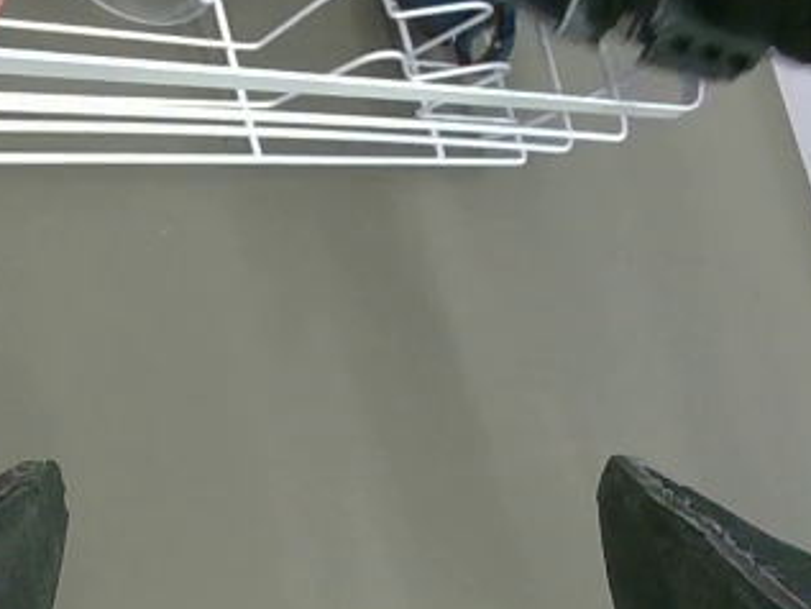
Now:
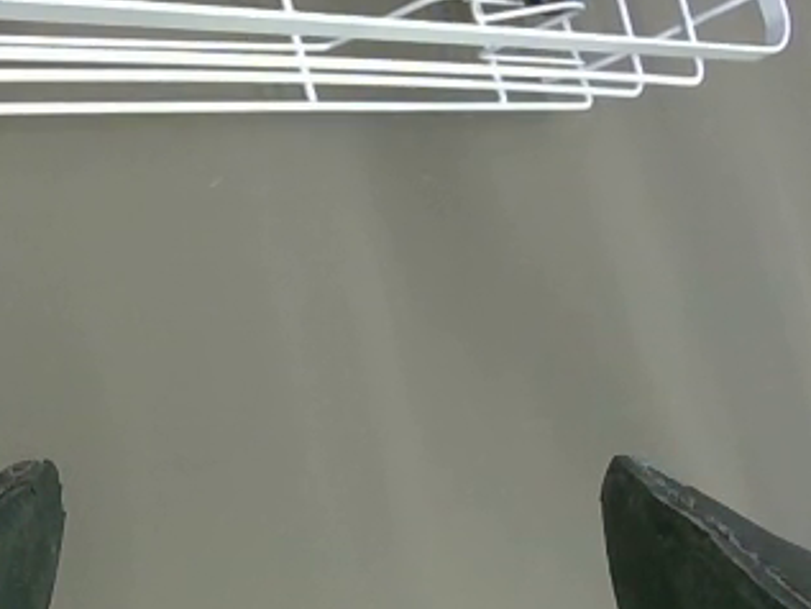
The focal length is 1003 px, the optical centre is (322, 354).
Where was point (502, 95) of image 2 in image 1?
[440, 150]
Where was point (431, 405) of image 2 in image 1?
[375, 440]
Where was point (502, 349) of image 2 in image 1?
[443, 387]
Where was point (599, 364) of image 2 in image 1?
[538, 403]
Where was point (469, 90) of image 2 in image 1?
[408, 145]
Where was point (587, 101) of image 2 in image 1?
[521, 156]
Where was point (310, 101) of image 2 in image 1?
[255, 154]
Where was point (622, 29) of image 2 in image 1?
[553, 88]
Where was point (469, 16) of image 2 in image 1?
[404, 75]
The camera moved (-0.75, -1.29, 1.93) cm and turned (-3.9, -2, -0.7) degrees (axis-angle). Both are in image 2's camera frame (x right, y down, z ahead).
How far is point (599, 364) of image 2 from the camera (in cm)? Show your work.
Match in image 1: (538, 403)
Lens distortion: small
Without the rotation = (538, 403) rotated by (3.9, 2, 0.7) degrees = (574, 338)
Shift in y = 338 - 364 = -26 px
Pixels from centre = 338 - 354 = -16 px
Depth = (focal length * move down - pixels from centre * move ahead) / shift = (1003 * (-1.29) - (-16) * 1.93) / (-26) = (-1293.87 - (-30.88)) / (-26) = -1262.99 / (-26) = 48.6 cm
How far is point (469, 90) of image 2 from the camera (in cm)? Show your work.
Match in image 1: (408, 145)
Lens distortion: small
Without the rotation = (408, 145) rotated by (3.9, 2, 0.7) degrees = (448, 73)
Shift in x = 448 - 469 = -21 px
Pixels from centre = 448 - 322 = 126 px
Depth = (focal length * move right - pixels from centre * move ahead) / shift = (1003 * (-0.75) - 126 * 1.93) / (-21) = (-752.25 - 243.18) / (-21) = -995.43 / (-21) = 47.4 cm
